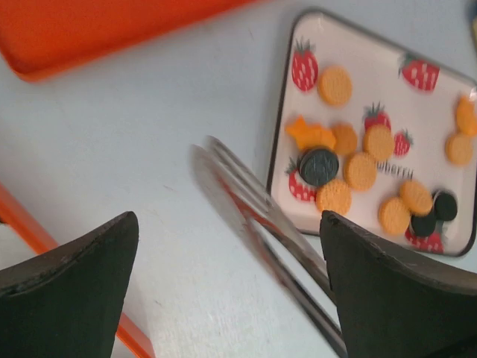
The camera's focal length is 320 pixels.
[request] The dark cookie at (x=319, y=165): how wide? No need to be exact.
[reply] The true width of the dark cookie at (x=319, y=165) is 44 millimetres.
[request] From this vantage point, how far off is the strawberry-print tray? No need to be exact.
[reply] In this image, the depth of the strawberry-print tray is roughly 445 millimetres.
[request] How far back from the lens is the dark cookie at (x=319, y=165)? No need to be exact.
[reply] The distance from the camera to the dark cookie at (x=319, y=165) is 358 millimetres.
